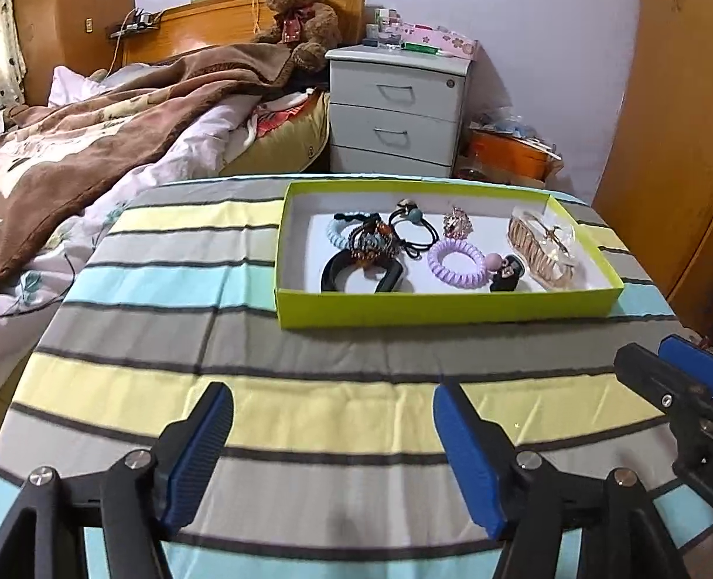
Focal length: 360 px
Query: The point at column 81, row 399 — depth? (in inches) No need to be exact.
Result: 7 inches
Query: Report the depth value at the striped tablecloth at column 279, row 358. (in inches) No need to be exact.
Result: 8 inches
Query: I'm wondering how far the point at column 314, row 226 is from the striped tablecloth at column 279, row 358. (in inches) No need to be exact.
Result: 6 inches
Query: Tell me if the point at column 343, row 176 is farther away than the point at column 412, row 288. Write 1 for yes and 0 for no.
Result: 1
Query: In three-dimensional space, how far apart are the point at column 81, row 399 and the point at column 283, row 261? (in inches) No need to be exact.
Result: 7 inches
